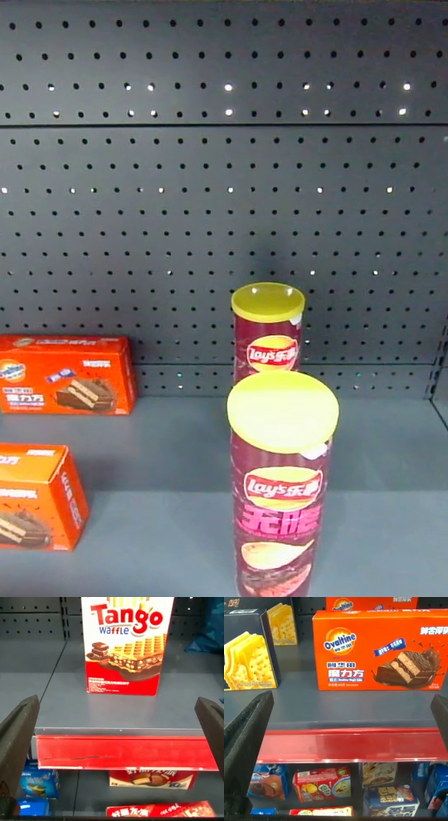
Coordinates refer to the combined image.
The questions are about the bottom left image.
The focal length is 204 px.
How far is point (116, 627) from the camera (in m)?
0.231
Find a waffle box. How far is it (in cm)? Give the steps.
Location: (125, 643)
Endpoints: (84, 646), (165, 646)
Size in pixels = 165 − 84 = 81 px
True size ≈ 9.7 cm
Distance from the camera = focal length × true size / size in pixels = 204 × 9.7 / 81 = 24.4 cm
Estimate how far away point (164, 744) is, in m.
0.230
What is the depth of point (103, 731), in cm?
23.4
